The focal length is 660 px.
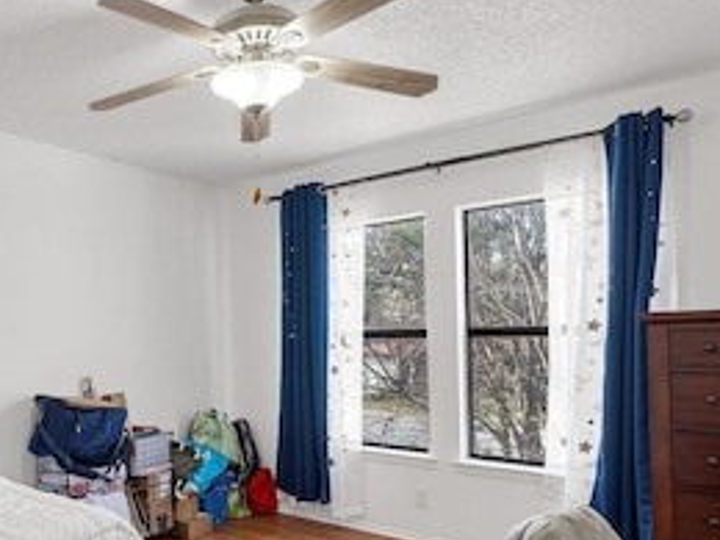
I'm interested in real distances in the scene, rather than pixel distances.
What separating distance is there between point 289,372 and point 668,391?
7.46 ft

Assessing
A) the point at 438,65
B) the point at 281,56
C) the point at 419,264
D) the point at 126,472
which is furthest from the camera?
the point at 419,264

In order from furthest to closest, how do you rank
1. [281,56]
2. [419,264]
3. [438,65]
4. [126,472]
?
[419,264] > [126,472] > [438,65] > [281,56]

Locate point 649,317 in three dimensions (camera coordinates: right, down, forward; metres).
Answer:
(1.08, 0.22, 3.08)

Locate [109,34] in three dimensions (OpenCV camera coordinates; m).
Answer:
(-0.95, -0.88, 2.40)

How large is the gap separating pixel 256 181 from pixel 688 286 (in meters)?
2.68

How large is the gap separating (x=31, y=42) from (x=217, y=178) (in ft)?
8.11

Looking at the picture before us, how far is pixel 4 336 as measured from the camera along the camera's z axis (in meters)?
3.23

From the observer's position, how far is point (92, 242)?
388 cm

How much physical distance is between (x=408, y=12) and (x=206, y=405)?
3.13 metres

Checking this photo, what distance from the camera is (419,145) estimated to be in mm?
4358

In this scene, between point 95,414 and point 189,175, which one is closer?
point 95,414

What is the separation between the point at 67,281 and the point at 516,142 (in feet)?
8.69

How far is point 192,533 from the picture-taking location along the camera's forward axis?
12.9 ft

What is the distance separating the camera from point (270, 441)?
472 cm

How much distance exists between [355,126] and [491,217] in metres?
0.98

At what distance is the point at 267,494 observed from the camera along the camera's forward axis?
4.58 meters

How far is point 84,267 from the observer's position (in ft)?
12.5

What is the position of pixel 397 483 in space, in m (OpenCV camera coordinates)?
(0.18, 1.38, 4.31)

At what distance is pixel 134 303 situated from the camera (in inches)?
164

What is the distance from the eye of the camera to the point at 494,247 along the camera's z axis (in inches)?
168

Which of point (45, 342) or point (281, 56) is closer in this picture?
point (281, 56)

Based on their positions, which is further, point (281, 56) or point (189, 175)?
point (189, 175)
